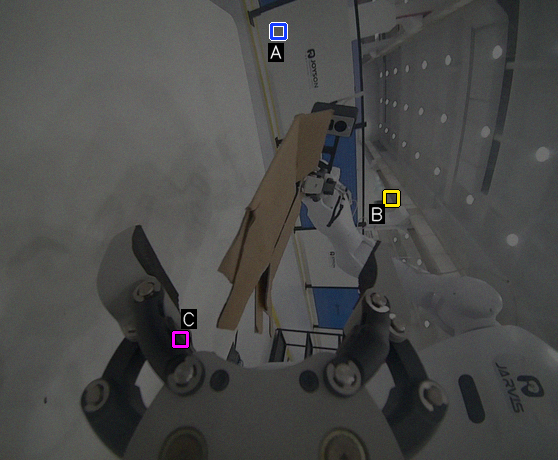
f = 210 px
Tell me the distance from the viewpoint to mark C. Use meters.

The camera is 0.07 metres from mark C.

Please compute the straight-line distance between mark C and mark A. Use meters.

3.25 metres

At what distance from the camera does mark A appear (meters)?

It's about 2.28 metres away.

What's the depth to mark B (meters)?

The depth is 5.78 metres.

